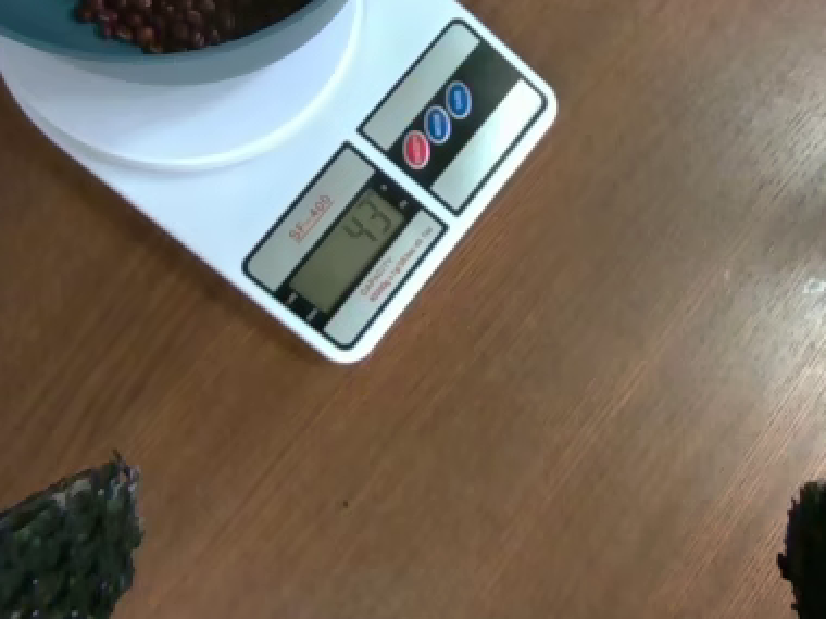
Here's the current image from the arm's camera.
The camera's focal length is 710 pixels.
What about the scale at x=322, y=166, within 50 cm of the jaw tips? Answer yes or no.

Yes.

